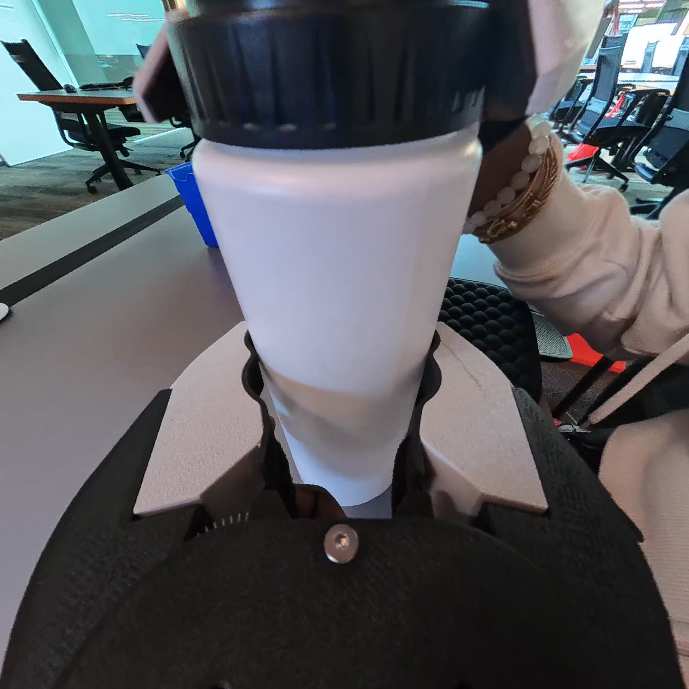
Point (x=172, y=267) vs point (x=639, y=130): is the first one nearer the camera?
yep
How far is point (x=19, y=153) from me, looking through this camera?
346.3 cm
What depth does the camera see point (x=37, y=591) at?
4.7 cm
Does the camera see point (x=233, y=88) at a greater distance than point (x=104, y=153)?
nope
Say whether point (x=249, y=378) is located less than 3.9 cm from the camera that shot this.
nope
